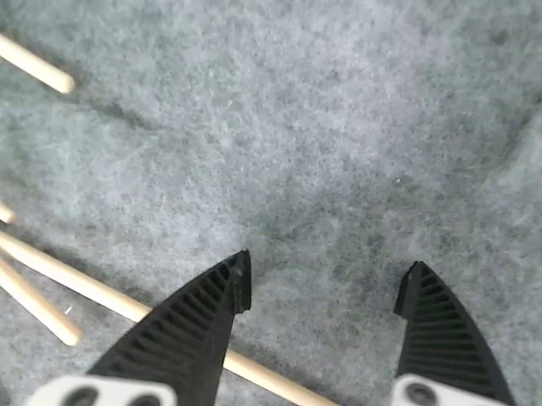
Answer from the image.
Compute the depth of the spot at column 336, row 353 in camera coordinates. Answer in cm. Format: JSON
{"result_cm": 12.9}
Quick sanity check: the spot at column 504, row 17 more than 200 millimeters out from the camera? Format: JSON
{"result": false}
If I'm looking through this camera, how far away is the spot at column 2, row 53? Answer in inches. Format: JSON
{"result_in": 4.6}
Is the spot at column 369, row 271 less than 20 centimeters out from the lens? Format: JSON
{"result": true}
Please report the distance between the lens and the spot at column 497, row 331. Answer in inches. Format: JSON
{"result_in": 5.0}
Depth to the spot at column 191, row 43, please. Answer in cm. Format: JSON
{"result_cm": 11.9}
